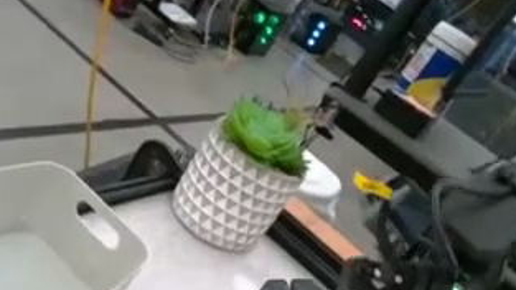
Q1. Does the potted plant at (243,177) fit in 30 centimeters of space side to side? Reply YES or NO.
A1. YES

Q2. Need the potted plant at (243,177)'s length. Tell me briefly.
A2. 19.2 centimeters, roughly.

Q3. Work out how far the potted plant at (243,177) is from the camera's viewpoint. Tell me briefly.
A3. Maybe 62.0 centimeters.

